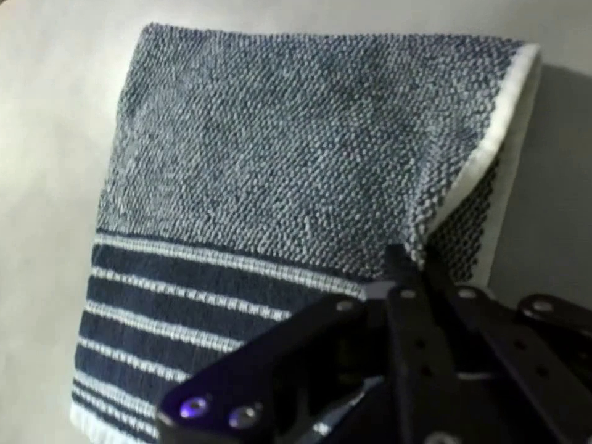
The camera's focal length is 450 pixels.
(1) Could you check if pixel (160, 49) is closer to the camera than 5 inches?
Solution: no
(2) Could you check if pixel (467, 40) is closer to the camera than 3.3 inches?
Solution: no
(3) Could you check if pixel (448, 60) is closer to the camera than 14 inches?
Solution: yes
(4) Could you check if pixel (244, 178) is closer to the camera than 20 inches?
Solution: yes
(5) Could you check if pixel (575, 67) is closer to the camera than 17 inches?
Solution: yes
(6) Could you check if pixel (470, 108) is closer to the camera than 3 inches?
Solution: no
